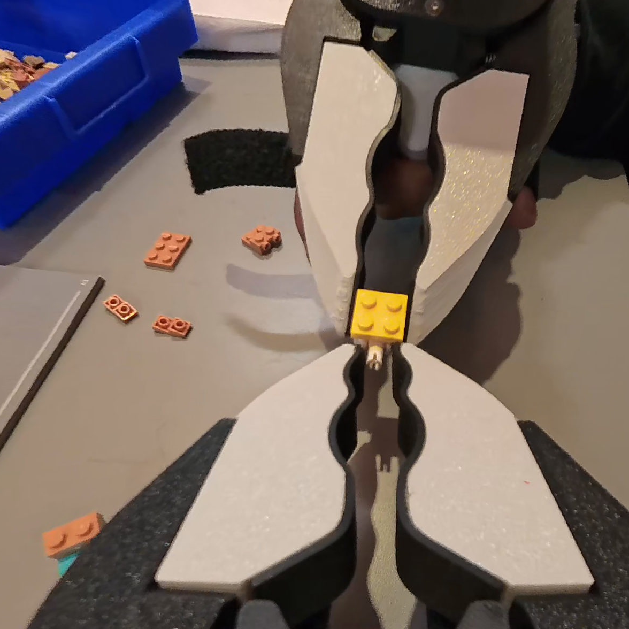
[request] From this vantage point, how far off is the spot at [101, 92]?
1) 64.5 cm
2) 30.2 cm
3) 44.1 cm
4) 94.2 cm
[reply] 2
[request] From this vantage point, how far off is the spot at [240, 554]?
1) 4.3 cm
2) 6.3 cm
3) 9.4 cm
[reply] 2
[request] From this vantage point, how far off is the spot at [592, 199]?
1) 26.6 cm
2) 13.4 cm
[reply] 1
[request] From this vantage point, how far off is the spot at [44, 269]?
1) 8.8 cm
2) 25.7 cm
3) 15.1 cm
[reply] 2
